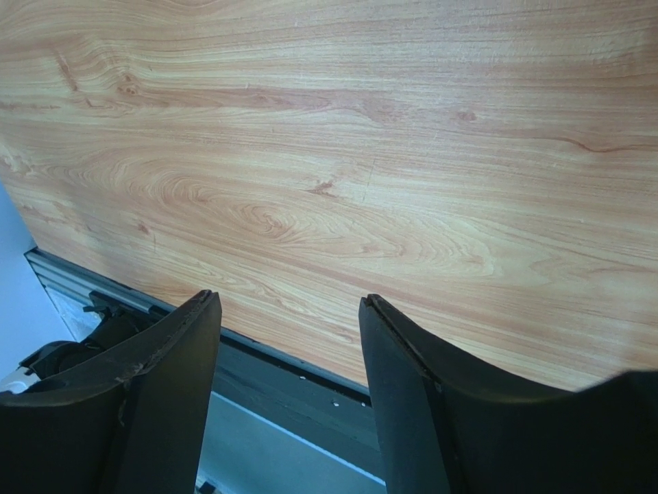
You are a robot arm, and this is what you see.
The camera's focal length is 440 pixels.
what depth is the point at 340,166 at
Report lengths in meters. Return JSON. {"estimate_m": 0.294}
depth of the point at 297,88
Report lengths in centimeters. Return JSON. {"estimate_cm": 27.7}
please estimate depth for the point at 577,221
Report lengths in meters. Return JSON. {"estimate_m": 0.237}
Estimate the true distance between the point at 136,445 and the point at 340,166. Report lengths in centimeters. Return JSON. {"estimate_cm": 24.2}
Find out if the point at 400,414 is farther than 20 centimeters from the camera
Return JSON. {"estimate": false}
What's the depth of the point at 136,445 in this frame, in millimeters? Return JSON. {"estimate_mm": 71}
